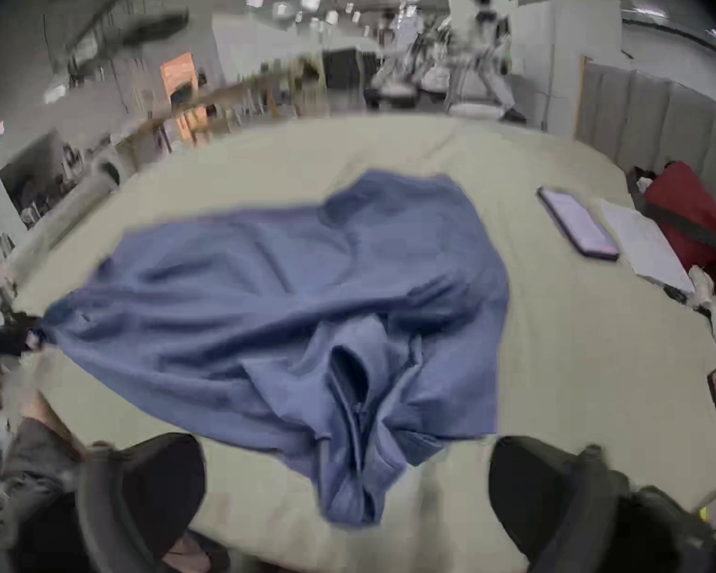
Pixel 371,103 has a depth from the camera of 306.6 centimeters.
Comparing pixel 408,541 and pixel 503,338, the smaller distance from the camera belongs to pixel 408,541.
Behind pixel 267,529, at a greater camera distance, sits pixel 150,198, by 47.3 centimeters.
